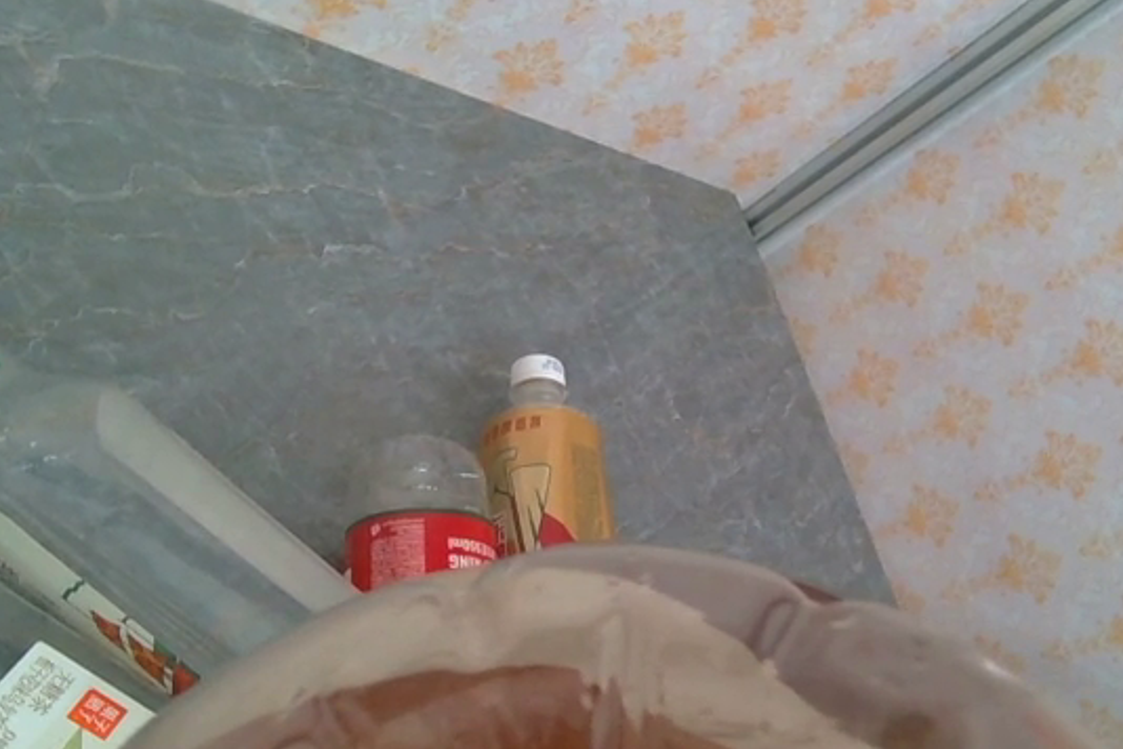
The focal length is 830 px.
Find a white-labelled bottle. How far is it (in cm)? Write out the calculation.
Position in the image: (83, 501)
Edge pixels: (44, 606), (167, 430)
Size in the image = √((167 - 44)² + (606 - 430)²) = 215 px
Actual size ≈ 6.7 cm
Distance from the camera = focal length · actual size / size in the image = 830 · 6.7 / 215 = 25.9 cm
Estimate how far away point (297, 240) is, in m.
0.424
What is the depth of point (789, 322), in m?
0.849
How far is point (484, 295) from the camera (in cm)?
50.6
